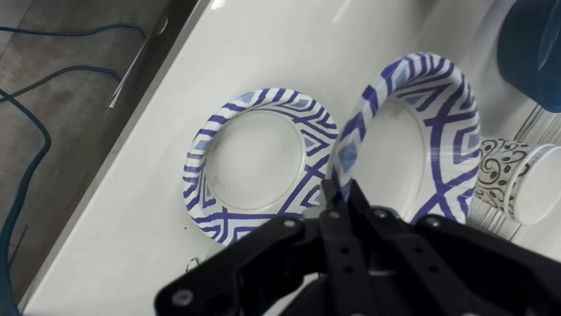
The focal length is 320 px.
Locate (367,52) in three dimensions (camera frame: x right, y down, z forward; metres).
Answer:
(0.088, -0.111, 0.333)

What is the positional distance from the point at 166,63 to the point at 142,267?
0.614 ft

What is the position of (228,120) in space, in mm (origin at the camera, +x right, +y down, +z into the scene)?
(-43, -31, 253)

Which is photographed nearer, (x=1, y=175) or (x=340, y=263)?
(x=340, y=263)

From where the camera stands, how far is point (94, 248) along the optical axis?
27.8 centimetres

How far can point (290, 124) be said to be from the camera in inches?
11.92

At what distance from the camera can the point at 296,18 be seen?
0.946 ft

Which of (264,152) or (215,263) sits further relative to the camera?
(264,152)

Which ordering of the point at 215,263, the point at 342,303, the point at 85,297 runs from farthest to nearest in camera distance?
the point at 85,297 > the point at 215,263 > the point at 342,303

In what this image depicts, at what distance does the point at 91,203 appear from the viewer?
0.27 m

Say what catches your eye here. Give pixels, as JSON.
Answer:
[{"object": "patterned bowl", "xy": [447, 127]}]

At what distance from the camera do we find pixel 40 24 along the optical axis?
846mm

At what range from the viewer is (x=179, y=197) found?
0.30 meters

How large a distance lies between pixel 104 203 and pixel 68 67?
837 mm

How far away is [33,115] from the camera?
2.974 feet

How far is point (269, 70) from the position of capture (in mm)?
293

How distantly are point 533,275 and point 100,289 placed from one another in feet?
1.05

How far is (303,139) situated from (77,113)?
2.978 feet
